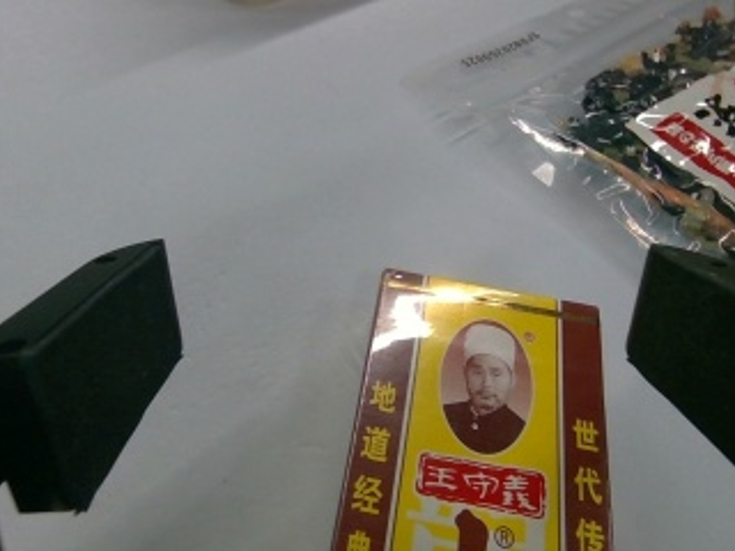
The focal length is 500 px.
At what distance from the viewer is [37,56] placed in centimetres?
20.6

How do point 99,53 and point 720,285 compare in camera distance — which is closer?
point 720,285

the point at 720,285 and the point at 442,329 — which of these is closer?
the point at 720,285

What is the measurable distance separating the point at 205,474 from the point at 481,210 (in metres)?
0.121

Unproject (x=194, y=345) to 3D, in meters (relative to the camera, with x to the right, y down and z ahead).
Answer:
(-0.051, 0.020, 0.146)

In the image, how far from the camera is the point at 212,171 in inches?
7.07

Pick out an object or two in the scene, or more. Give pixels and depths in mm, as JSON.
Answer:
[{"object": "yellow packet", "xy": [481, 437], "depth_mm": 112}]

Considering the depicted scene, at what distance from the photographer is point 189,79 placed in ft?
0.670

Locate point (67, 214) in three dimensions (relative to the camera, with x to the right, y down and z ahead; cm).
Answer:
(-10.0, -2.0, 16.7)

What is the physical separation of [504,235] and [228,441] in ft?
0.360

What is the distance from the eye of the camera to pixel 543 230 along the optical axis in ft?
0.571

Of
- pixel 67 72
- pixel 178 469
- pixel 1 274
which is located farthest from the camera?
pixel 67 72

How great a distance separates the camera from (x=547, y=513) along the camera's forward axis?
105 mm

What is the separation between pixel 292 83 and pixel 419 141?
59 millimetres

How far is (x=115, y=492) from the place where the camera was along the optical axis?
12.4 cm

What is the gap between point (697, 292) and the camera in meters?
0.077

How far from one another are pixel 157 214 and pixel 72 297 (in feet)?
0.334

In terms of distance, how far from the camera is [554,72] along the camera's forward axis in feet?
0.719
